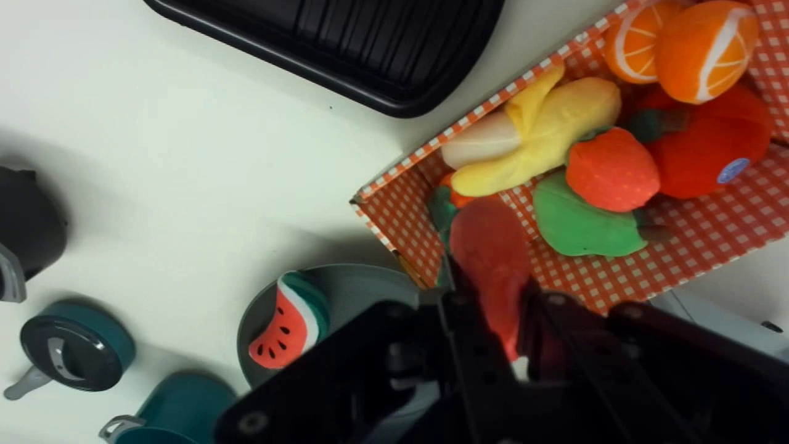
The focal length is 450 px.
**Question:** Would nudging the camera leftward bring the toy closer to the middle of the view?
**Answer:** no

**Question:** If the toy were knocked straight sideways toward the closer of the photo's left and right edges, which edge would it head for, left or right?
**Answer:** right

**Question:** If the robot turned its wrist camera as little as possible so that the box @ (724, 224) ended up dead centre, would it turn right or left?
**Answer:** right

